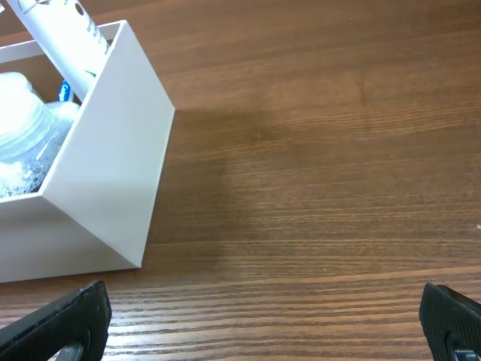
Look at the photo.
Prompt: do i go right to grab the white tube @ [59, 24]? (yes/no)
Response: No.

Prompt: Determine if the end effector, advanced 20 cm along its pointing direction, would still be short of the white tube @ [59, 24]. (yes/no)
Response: No.

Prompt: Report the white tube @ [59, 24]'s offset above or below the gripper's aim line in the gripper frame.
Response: 7.6 cm up.

